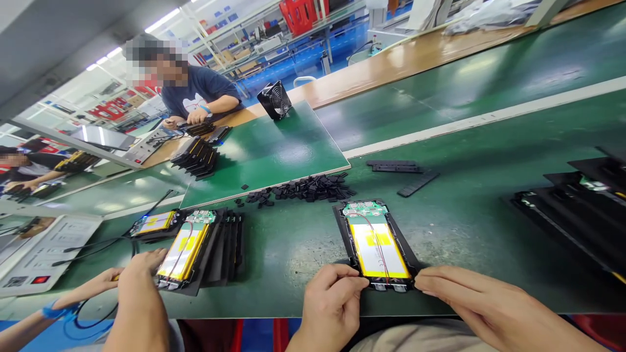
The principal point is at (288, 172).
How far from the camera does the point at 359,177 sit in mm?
397

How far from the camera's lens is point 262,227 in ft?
1.33

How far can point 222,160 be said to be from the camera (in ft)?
2.25

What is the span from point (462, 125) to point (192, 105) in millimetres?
1377

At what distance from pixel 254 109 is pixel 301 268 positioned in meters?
1.34

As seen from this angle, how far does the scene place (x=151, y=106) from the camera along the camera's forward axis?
116.36 inches

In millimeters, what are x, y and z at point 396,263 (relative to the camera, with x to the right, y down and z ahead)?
(163, 182, 232)

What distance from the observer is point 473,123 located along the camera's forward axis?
379 mm

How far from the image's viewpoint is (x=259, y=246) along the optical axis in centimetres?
37.7

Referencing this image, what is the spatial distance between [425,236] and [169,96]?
1567 millimetres

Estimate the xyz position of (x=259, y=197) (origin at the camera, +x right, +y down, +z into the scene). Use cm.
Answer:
(-9.1, 9.6, 46.8)

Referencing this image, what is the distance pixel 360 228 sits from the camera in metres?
0.28

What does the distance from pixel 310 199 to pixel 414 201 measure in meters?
0.22

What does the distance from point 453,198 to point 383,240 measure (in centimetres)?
19.1

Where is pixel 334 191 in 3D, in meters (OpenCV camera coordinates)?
(0.112, 0.060, 0.383)

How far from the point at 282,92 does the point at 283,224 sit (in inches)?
28.17

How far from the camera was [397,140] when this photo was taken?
16.86 inches

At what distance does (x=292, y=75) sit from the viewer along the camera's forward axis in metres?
4.61
